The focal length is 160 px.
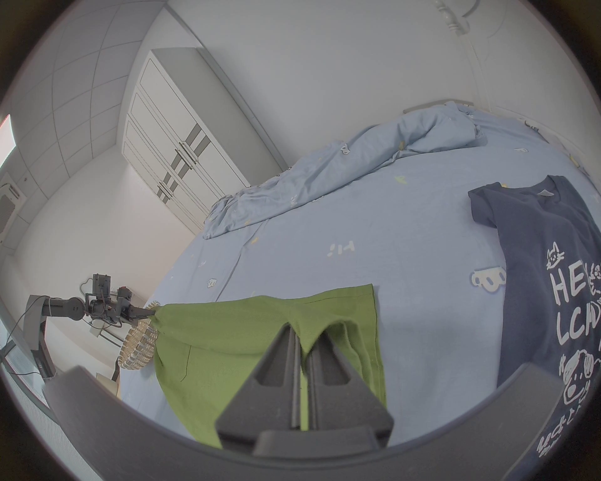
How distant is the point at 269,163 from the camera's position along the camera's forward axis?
4.686ft

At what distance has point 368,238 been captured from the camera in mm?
266

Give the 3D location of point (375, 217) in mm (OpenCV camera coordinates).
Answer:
(145, -44, 293)

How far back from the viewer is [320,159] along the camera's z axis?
0.57m

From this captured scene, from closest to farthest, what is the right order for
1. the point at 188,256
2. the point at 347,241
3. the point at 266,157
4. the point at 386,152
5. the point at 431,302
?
the point at 431,302 → the point at 347,241 → the point at 386,152 → the point at 188,256 → the point at 266,157

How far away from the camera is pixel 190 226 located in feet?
6.58

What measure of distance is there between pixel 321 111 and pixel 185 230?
232.6 cm

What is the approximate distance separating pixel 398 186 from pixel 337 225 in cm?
16.8

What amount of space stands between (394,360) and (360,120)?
145.2cm

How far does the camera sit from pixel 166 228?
2085 millimetres

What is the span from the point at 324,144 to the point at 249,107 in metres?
0.77

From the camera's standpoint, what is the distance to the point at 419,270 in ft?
0.58

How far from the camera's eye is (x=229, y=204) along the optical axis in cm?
96.4

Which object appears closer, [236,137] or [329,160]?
[329,160]

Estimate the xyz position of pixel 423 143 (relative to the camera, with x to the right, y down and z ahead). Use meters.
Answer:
(0.354, -0.275, 0.347)

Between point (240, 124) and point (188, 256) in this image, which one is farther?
point (240, 124)

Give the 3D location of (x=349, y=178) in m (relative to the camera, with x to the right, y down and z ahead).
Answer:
(0.146, -0.180, 0.445)

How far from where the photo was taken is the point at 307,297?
237 millimetres

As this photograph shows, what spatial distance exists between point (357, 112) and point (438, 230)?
1.28m

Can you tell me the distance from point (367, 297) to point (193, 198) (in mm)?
1908

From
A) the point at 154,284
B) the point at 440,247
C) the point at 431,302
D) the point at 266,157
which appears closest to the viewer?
the point at 431,302

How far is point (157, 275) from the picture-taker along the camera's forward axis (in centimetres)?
225.1

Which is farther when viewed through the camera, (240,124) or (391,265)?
(240,124)
